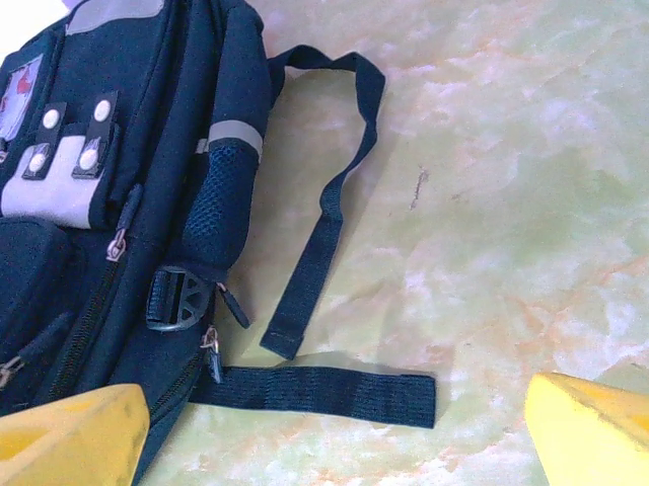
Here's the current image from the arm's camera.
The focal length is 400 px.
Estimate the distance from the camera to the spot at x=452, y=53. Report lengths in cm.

approximately 25 cm

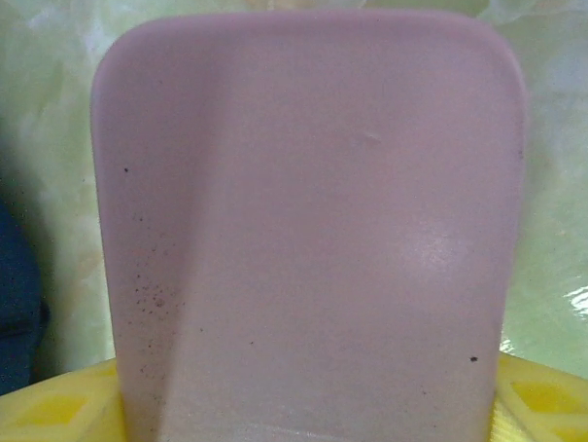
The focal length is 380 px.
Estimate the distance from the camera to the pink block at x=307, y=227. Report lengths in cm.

approximately 6 cm

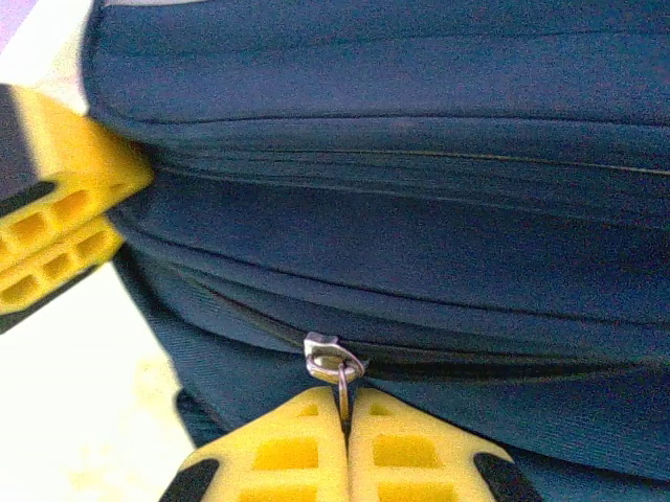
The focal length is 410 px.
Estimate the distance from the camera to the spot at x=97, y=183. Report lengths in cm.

approximately 11 cm

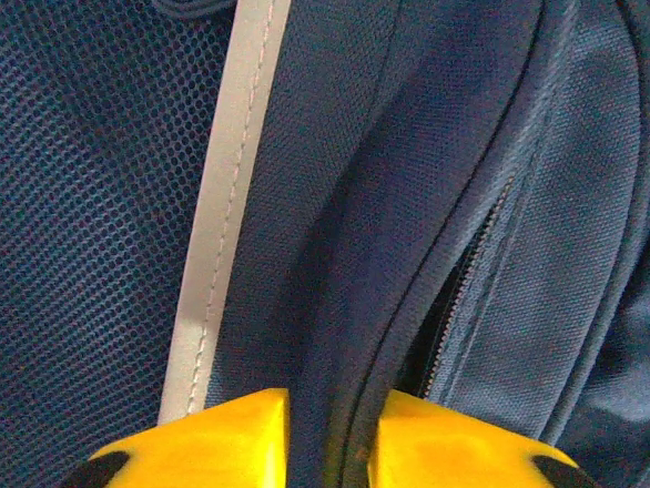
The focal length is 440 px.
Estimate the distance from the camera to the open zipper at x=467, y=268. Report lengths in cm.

approximately 9 cm

